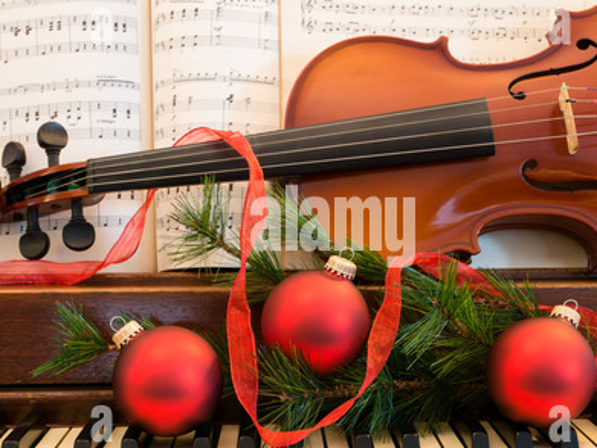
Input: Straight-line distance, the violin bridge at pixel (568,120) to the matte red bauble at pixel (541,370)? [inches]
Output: The matte red bauble at pixel (541,370) lies at a distance from the violin bridge at pixel (568,120) of about 7.6 inches.
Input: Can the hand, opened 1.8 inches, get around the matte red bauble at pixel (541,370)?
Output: No.
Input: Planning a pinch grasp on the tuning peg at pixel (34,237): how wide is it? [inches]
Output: The width of the tuning peg at pixel (34,237) is 0.8 inches.
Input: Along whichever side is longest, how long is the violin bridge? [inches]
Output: Taking its longest dimension, the violin bridge measures about 1.9 inches.
